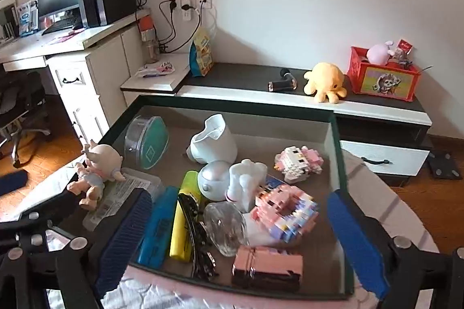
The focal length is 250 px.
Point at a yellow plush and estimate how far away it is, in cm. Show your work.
Position in the image: (324, 78)
Endpoints: (325, 62), (325, 98)
Size in pixels = 98 - 62 = 36 px
Physical size ~ 14.7 cm
Distance from the camera = focal length * physical size / size in pixels = 250 * 14.7 / 36 = 102.1 cm
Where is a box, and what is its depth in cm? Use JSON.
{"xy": [392, 81], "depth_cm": 96.1}
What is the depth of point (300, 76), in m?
1.151
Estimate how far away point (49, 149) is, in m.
1.350
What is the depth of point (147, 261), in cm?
19.2
